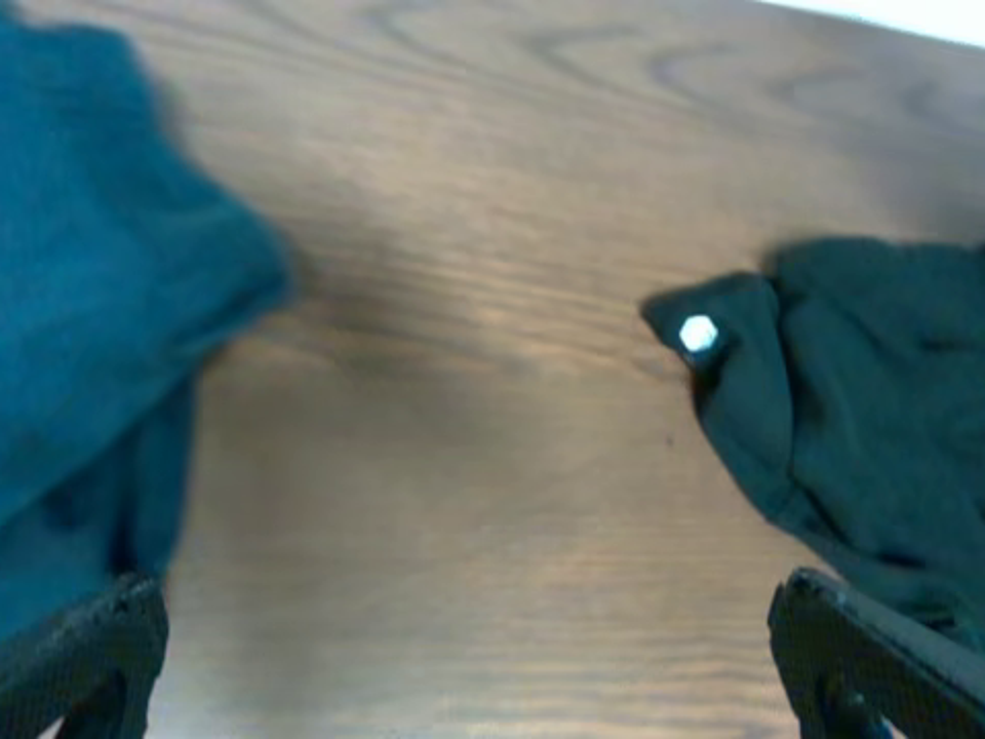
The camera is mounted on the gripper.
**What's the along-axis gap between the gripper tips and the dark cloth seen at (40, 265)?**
approx. 17.0 cm

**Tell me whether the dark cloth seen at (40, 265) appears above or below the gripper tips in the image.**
above

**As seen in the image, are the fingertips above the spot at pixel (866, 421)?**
no

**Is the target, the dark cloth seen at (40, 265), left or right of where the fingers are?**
left

